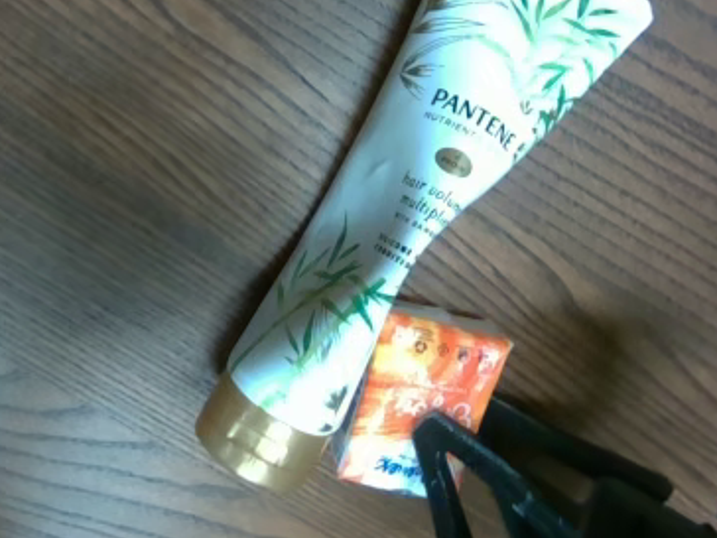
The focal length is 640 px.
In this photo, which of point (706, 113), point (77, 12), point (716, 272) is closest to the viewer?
point (77, 12)

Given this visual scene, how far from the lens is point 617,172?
0.899 ft

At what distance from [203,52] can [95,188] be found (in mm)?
64

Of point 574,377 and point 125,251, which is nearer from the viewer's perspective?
point 125,251

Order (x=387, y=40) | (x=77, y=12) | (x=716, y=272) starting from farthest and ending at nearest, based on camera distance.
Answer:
1. (x=716, y=272)
2. (x=387, y=40)
3. (x=77, y=12)

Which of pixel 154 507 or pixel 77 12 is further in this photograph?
pixel 154 507

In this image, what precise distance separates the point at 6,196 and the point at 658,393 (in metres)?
0.292

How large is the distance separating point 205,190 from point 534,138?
0.386 feet

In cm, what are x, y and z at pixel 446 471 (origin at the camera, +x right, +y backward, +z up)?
(3.3, -24.9, -7.7)

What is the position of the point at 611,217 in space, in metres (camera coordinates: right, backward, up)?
(0.102, -0.279, 0.021)

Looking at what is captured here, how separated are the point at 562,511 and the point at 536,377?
0.085 meters

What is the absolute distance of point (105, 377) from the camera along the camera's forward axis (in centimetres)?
25.4

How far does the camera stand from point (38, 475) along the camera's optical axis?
26.1 cm

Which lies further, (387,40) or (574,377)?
(574,377)

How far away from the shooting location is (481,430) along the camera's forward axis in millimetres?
275

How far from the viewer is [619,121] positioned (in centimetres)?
26.7

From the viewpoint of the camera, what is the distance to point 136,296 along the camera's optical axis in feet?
0.810

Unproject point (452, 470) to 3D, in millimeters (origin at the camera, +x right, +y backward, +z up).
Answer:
(36, -262, -80)

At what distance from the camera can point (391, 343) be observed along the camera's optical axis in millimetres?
247

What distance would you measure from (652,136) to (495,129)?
0.307 feet

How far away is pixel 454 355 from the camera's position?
0.251 meters

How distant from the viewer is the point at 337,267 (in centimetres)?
22.3

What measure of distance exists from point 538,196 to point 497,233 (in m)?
0.022
